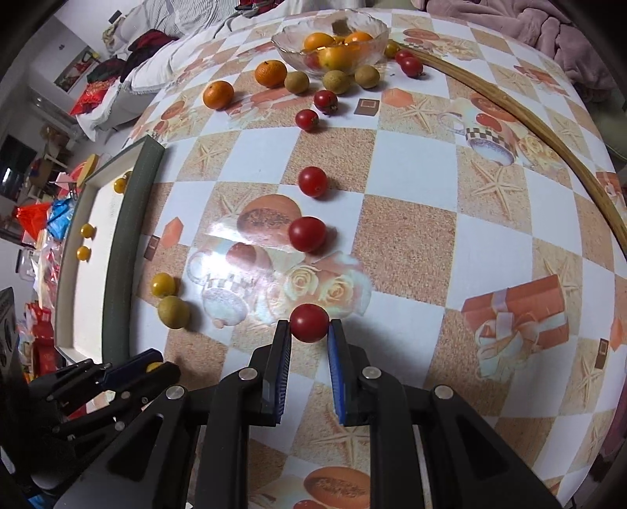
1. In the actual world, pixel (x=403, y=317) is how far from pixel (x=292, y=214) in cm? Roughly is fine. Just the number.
10
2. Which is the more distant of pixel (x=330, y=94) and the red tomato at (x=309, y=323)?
pixel (x=330, y=94)
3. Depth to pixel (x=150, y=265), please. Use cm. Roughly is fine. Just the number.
21
